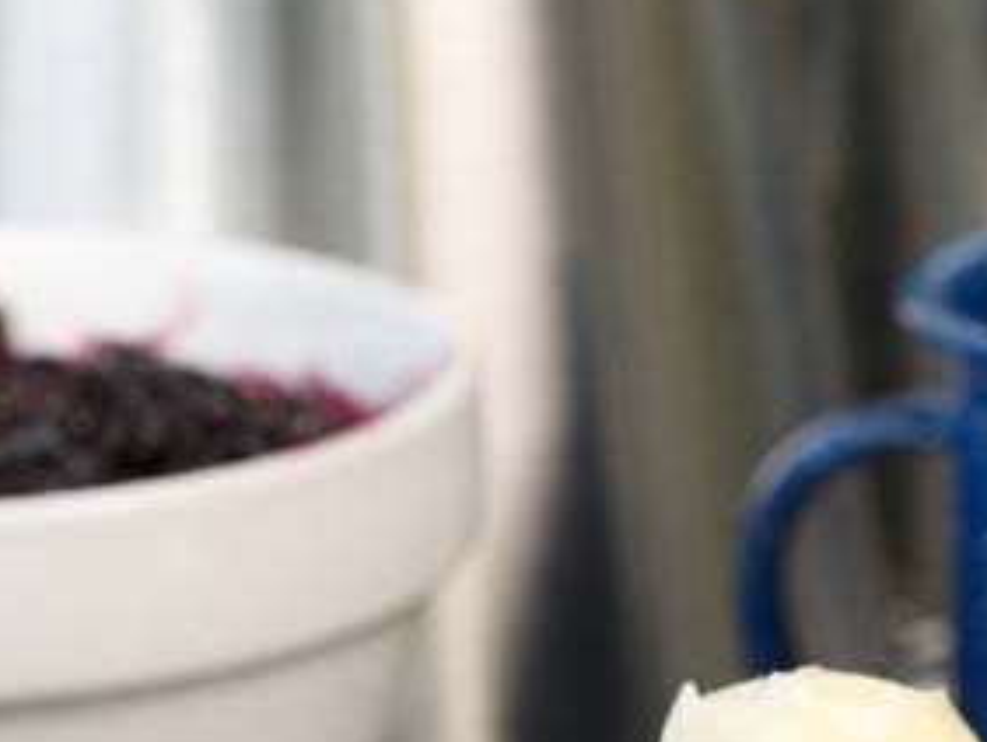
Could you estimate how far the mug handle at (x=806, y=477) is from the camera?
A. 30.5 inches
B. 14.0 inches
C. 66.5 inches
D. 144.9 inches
A
